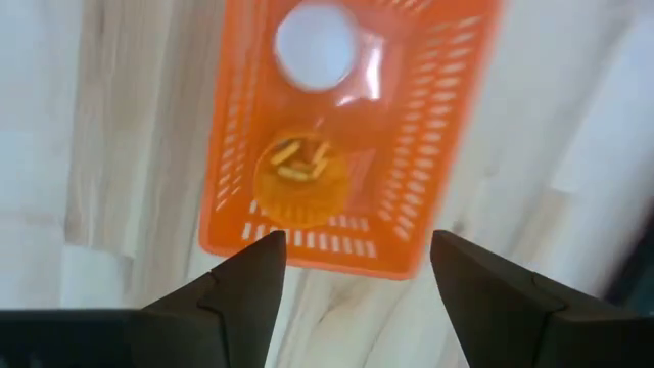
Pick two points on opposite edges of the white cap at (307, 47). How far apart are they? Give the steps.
Real size ≈ 4.6 cm
Endpoints: (274, 47), (356, 47)
Apparent size = 356 - 274 = 82 px
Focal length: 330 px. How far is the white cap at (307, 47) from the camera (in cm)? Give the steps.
Distance from the camera = focal length * real size / apparent size = 330 * 4.6 / 82 = 18.5 cm
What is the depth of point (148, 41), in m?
0.182
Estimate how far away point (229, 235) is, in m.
0.164
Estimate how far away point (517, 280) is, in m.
0.069
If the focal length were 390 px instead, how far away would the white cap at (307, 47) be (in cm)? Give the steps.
Distance from the camera = focal length * real size / apparent size = 390 * 4.6 / 82 = 21.9 cm
